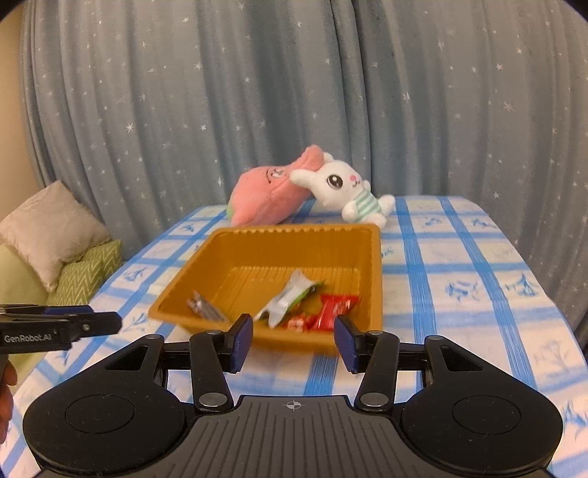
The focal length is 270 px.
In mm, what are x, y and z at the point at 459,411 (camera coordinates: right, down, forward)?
(38, 36, 47)

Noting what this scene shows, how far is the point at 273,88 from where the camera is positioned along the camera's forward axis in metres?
0.676

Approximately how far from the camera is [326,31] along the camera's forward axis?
1.580ft

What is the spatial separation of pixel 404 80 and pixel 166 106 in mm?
685

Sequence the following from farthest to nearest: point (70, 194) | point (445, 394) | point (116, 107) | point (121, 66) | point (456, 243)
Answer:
point (70, 194)
point (116, 107)
point (121, 66)
point (456, 243)
point (445, 394)

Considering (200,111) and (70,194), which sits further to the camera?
(70,194)

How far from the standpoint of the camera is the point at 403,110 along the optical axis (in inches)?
21.45

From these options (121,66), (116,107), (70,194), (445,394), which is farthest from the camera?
(70,194)

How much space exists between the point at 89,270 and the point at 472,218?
3.680ft

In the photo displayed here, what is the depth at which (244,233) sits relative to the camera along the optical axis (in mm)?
437

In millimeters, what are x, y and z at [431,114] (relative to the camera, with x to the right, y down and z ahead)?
(359, -363, 581)

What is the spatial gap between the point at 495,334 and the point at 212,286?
0.401m

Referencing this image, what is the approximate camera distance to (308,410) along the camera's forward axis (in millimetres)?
54

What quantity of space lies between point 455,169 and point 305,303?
58.8 centimetres

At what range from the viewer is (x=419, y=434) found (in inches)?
1.68

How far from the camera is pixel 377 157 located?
661mm

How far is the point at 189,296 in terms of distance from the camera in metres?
0.361

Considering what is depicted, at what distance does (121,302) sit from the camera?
0.426 metres

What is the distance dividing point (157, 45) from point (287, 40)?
16.20 inches

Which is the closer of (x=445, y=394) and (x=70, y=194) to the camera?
(x=445, y=394)

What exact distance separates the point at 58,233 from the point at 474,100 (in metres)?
1.495

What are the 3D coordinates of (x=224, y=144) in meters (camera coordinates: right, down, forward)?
(-0.204, -0.326, 0.752)

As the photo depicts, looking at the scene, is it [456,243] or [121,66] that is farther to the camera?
[121,66]
